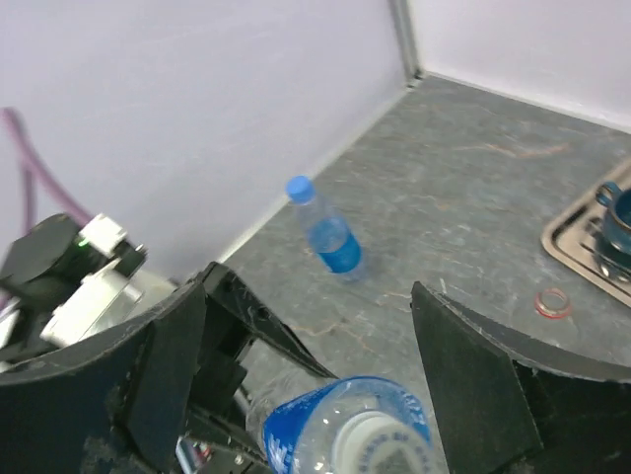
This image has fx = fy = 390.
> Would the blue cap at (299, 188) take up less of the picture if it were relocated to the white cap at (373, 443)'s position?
no
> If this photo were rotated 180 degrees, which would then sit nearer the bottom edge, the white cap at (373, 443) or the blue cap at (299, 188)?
the blue cap
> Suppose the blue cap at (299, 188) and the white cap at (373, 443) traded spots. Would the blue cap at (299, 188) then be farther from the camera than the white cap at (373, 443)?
no
